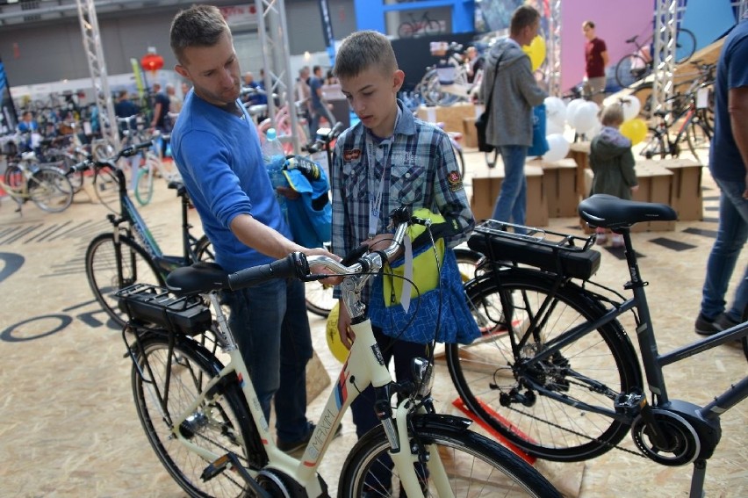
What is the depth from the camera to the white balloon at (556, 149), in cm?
632.4
